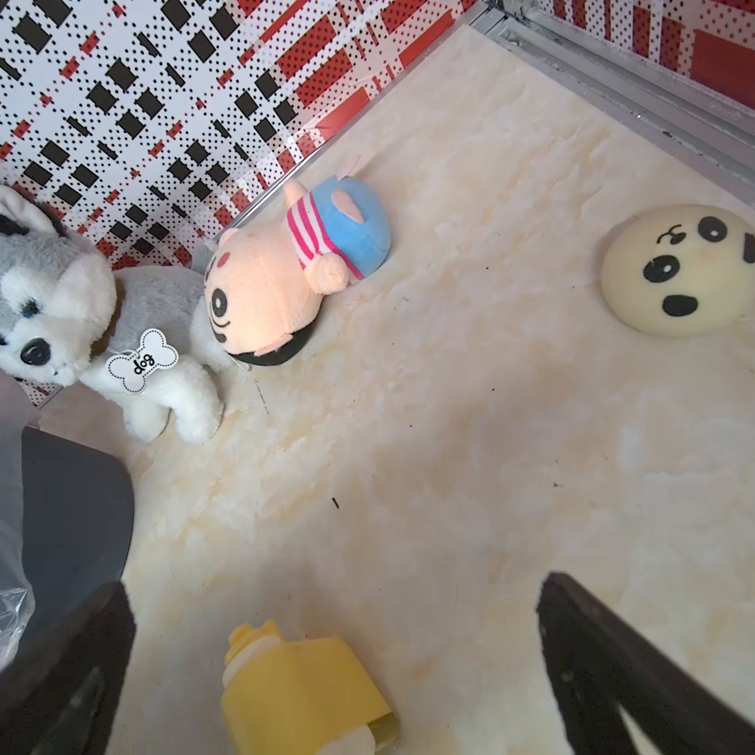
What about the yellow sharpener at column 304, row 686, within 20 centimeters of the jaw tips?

yes

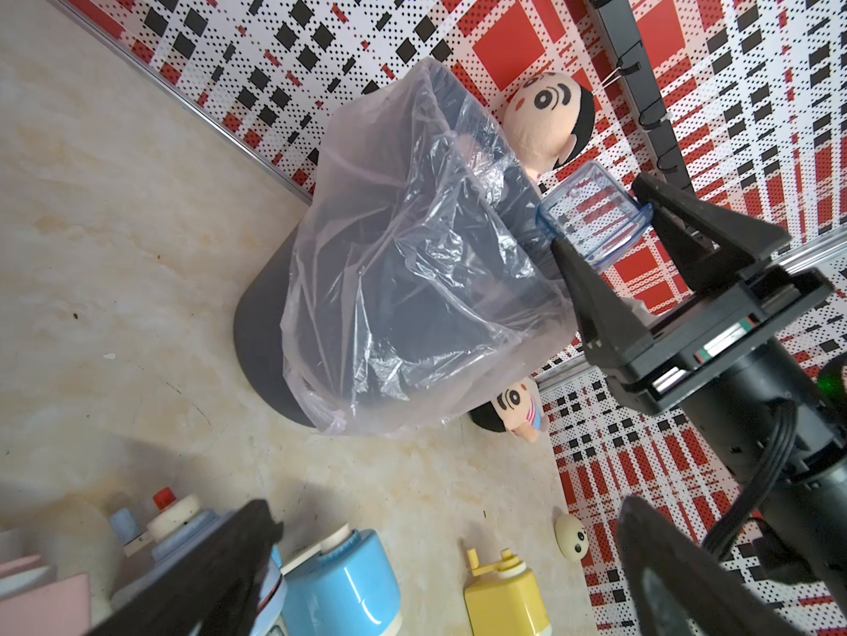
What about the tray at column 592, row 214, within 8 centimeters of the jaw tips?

no

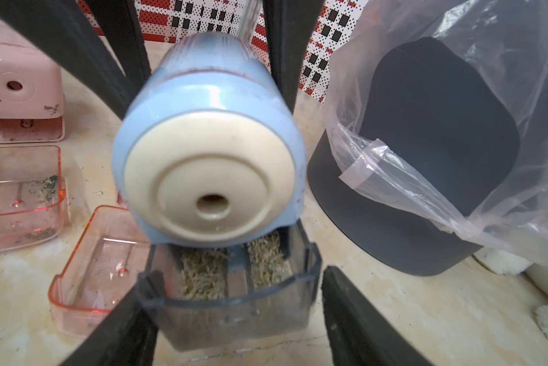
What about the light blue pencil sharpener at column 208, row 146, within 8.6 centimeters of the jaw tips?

yes

